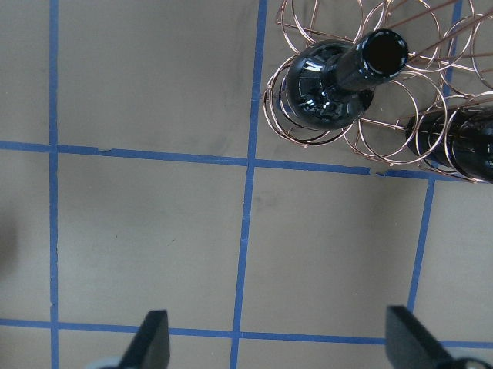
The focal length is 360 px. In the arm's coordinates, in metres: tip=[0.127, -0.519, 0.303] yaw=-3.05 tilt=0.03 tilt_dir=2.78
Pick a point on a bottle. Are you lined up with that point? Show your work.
Bottle: pixel (333, 78)
Going straight down, the gripper lands at: (251, 204)
Error right in the image ≈ 0.051 m
Error up in the image ≈ 0.121 m
Image right, in the arm's axes = (cos(yaw), sin(yaw)) = (cos(-3.05), sin(-3.05)) = (-0.996, -0.091)
Image up, in the arm's axes = (-sin(yaw), cos(yaw)) = (0.091, -0.996)
Move = error right * image right + error up * image up = 0.051 * (-0.996, -0.091) + 0.121 * (0.091, -0.996) = (-0.040, -0.125) m
Goal = tip + move = (0.127, -0.519) + (-0.040, -0.125) = (0.087, -0.644) m
Length of the move = sqrt((-0.040)^2 + (-0.125)^2) = 0.131 m
Lined up (within 0.02 m)? 0.131 >= 0.02, so no
